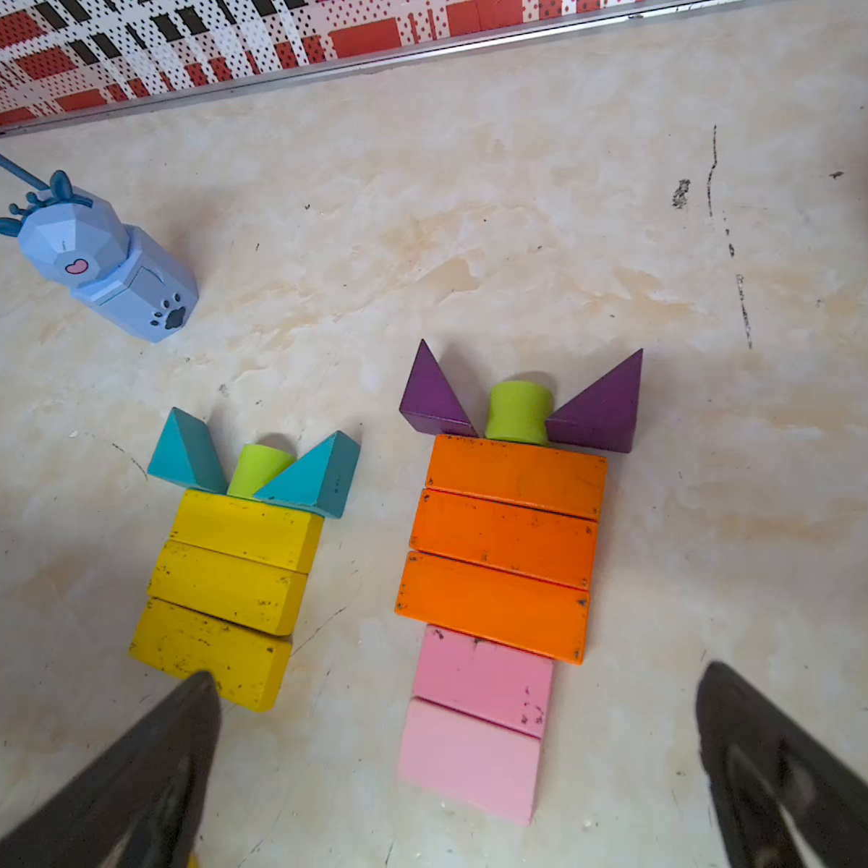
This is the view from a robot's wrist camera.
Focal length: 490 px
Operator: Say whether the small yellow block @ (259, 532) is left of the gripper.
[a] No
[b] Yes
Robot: b
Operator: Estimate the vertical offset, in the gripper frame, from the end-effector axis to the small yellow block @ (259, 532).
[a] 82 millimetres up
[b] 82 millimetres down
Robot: b
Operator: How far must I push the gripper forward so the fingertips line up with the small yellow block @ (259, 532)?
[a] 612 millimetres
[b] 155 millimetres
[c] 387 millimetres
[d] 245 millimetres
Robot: b
